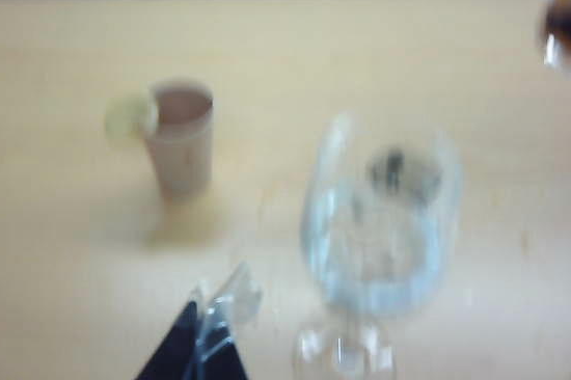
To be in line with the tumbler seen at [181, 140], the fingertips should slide two inches left.
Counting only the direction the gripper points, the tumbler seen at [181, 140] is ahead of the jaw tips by eleven inches.
